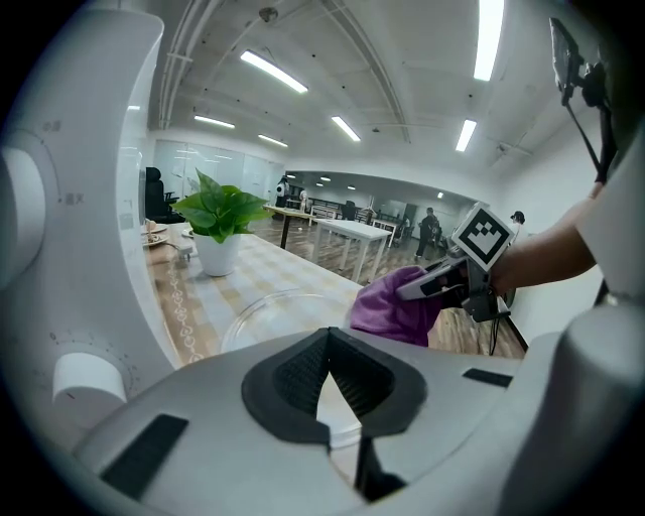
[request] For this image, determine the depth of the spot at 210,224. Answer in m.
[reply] 0.231 meters
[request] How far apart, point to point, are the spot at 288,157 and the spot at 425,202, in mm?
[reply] 5215 millimeters
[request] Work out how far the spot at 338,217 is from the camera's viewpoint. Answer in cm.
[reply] 450.8 centimeters
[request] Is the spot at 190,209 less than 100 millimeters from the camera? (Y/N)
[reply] N
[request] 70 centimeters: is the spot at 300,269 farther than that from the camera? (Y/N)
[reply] N
